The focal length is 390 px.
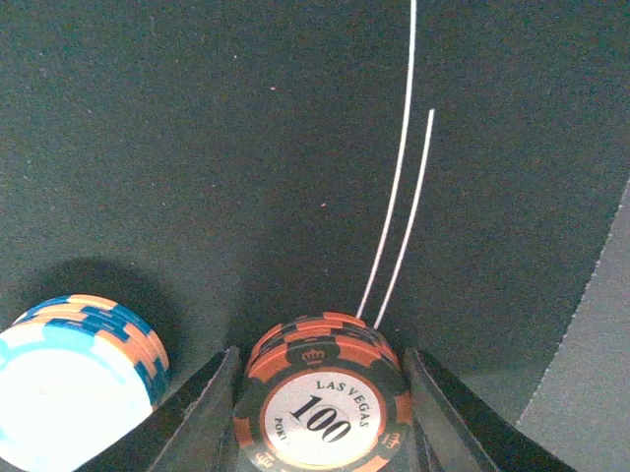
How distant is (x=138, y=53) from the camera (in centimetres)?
7.8

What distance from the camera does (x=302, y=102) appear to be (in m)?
0.08

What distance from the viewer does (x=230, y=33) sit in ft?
0.25

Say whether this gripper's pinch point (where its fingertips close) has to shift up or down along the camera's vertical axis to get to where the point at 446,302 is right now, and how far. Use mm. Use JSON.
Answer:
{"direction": "up", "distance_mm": 17}

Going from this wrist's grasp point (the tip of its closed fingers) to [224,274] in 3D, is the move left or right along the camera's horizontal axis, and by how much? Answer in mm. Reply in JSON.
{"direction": "left", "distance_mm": 23}

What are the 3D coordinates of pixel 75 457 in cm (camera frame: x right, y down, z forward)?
(-5.4, 5.0, 8.7)

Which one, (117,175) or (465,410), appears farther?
(117,175)

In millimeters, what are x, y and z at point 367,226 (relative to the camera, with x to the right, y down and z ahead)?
(13, -2, 89)

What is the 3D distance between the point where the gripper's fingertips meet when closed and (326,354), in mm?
17

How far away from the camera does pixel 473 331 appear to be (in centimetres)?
9.6

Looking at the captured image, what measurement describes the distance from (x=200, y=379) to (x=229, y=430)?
0.02 meters

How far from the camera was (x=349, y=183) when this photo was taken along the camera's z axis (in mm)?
86

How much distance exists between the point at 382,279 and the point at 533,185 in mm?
40

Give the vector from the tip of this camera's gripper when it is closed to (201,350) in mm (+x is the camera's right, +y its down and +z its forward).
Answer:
(-30, -5, 1)

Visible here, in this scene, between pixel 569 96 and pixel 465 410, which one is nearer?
pixel 465 410

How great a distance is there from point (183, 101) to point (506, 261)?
0.269ft

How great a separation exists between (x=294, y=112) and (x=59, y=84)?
49 millimetres

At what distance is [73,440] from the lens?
8.6cm

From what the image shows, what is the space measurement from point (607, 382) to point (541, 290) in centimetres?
3.4

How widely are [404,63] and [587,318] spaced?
0.255ft

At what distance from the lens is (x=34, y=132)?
3.22 inches

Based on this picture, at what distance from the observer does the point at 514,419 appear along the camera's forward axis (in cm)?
10.4

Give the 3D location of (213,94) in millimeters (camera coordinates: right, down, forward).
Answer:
(-21, -30, 80)

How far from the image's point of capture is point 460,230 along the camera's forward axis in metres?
0.09
